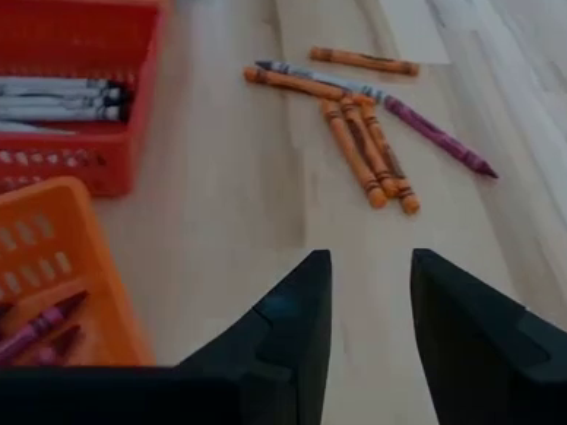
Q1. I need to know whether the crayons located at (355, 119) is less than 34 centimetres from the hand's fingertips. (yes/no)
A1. yes

